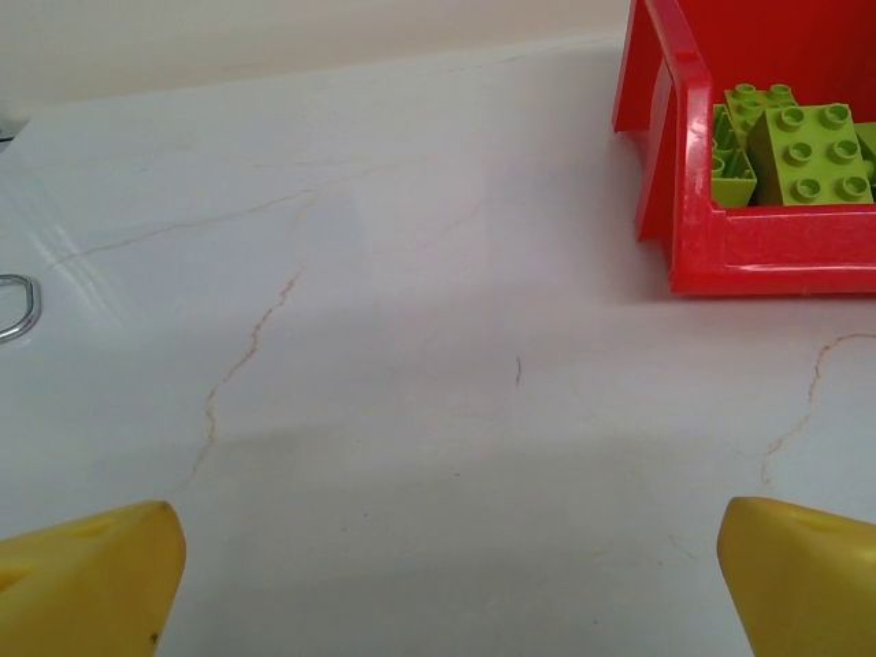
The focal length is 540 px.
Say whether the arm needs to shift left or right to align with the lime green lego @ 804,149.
That's right.
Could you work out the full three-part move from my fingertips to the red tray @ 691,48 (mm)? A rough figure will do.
Go 82 millimeters right, 79 millimeters up and 133 millimeters forward.
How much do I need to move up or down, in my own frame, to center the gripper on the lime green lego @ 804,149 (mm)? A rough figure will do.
That's 45 millimeters up, gripper frame.
